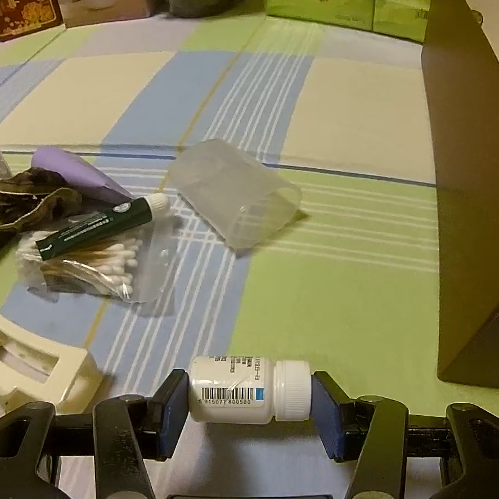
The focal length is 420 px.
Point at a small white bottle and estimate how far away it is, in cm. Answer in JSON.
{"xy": [229, 389], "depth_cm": 13.9}
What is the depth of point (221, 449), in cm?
18.2
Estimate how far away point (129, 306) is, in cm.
23.0
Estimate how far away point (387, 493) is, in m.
0.060
